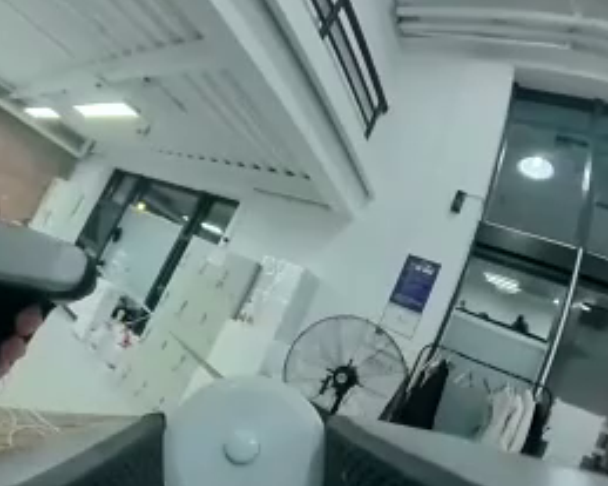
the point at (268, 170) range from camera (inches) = 163.5
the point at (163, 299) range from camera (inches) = 138.6
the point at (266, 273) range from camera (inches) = 128.5
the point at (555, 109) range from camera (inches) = 140.1
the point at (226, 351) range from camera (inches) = 117.1
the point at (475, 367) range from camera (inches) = 105.8
